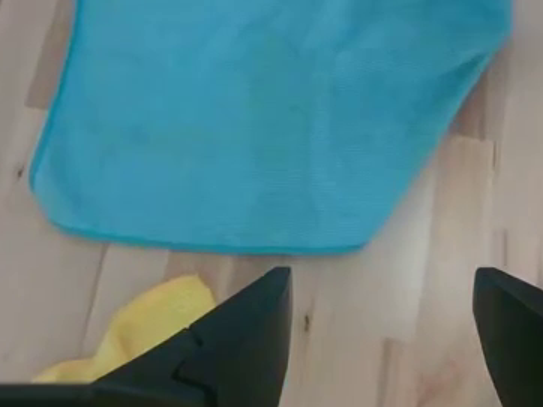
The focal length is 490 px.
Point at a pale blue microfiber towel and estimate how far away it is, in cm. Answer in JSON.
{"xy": [284, 47], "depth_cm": 36.3}
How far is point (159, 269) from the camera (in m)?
0.33
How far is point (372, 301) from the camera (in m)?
0.33
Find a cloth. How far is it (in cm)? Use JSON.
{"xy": [167, 308], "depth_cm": 32.2}
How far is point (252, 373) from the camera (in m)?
0.07
